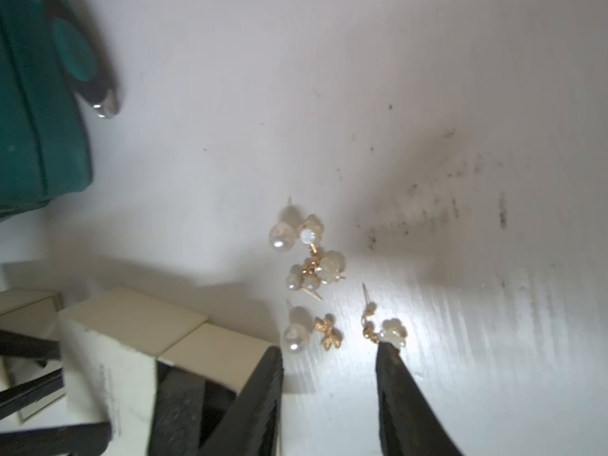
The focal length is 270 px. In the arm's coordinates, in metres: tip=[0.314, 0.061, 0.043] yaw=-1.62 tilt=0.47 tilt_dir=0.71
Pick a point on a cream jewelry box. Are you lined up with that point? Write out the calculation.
Cream jewelry box: pixel (132, 318)
Where the gripper would land: (346, 315)
Gap right in the picture ≈ -0.121 m
Gap up in the picture ≈ -0.017 m
Picture right, in the arm's axes = (cos(yaw), sin(yaw)) = (cos(-1.62), sin(-1.62)) = (-0.049, -0.999)
Picture up, in the arm's axes = (-sin(yaw), cos(yaw)) = (0.999, -0.049)
Move = gap right × picture right + gap up × picture up = -0.121 × (-0.049, -0.999) + (-0.017) × (0.999, -0.049) = (-0.011, 0.122) m
Goal = tip + move = (0.314, 0.061) + (-0.011, 0.122) = (0.303, 0.183) m
Length of the move = √((-0.011)² + 0.122²) = 0.122 m
Lined up (within 0.02 m)? 0.122 ≥ 0.02, so no
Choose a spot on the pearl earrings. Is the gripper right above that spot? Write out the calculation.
Pearl earrings: pixel (319, 268)
Where the gripper would land: (346, 315)
Gap right in the picture ≈ -0.012 m
Gap up in the picture ≈ 0.021 m
Picture right, in the arm's axes = (cos(yaw), sin(yaw)) = (cos(-1.62), sin(-1.62)) = (-0.049, -0.999)
Picture up, in the arm's axes = (-sin(yaw), cos(yaw)) = (0.999, -0.049)
Move = gap right × picture right + gap up × picture up = -0.012 × (-0.049, -0.999) + 0.021 × (0.999, -0.049) = (0.022, 0.011) m
Goal = tip + move = (0.314, 0.061) + (0.022, 0.011) = (0.336, 0.072) m
Length of the move = √(0.022² + 0.011²) = 0.025 m
Lined up (within 0.02 m)? 0.025 ≥ 0.02, so no
